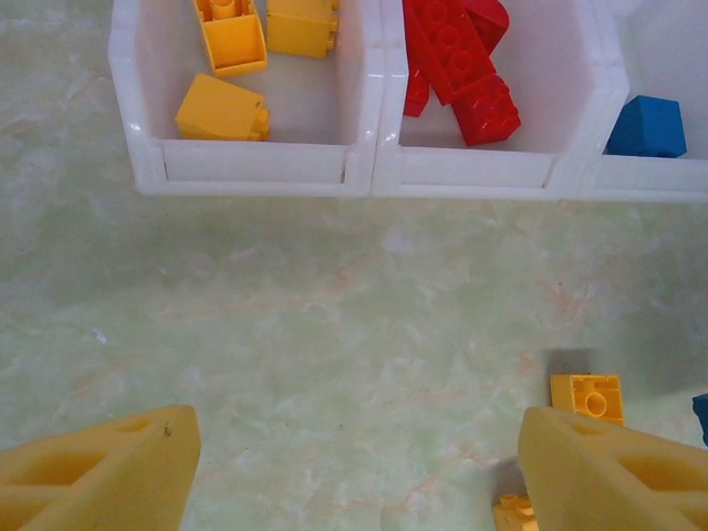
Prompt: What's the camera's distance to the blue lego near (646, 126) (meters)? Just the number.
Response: 0.282

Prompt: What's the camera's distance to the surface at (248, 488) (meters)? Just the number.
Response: 0.220

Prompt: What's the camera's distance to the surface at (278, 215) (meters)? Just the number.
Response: 0.259

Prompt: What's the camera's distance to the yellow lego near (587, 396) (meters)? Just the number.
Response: 0.242

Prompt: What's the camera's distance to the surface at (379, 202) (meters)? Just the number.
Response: 0.273

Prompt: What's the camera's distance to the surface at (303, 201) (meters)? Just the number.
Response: 0.264

